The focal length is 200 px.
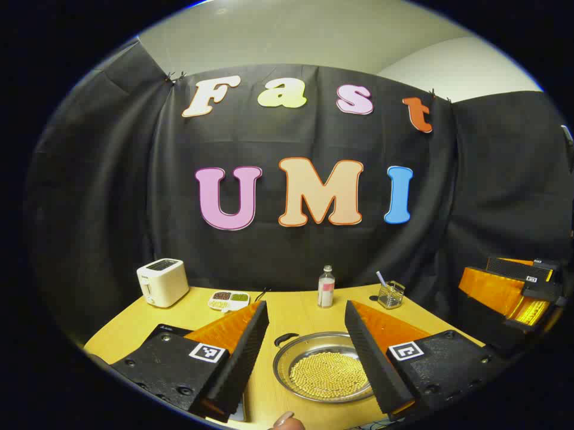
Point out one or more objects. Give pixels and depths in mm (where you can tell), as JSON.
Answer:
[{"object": "pot", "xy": [329, 373]}, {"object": "small divided dish", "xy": [229, 300], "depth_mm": 634}, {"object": "straw", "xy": [380, 277], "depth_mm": 633}, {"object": "bottle", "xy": [326, 286], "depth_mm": 637}, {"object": "table", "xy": [293, 310], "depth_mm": 612}, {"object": "white toaster", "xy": [162, 282], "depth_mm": 531}]

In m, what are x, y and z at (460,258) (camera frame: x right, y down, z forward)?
(0.855, 0.243, 0.637)

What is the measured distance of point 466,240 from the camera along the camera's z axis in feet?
2.029

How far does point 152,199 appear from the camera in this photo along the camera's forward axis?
0.764 m

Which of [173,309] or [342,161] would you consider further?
[342,161]

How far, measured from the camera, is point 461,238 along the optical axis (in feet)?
2.117

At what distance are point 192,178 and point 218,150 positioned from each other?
184 mm

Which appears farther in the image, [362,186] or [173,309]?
[362,186]

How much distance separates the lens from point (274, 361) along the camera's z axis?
0.267 meters

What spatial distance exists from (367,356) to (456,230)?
1017mm

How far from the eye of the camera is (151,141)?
30.03 inches

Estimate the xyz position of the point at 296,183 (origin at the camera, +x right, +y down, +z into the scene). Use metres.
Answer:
(0.036, -0.145, 0.754)

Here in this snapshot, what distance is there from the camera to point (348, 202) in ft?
2.465

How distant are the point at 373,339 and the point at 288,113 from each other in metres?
0.897

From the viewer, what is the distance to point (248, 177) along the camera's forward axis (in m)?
0.765

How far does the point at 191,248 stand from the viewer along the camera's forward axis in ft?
2.590

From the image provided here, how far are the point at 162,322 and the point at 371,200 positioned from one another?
0.969 metres
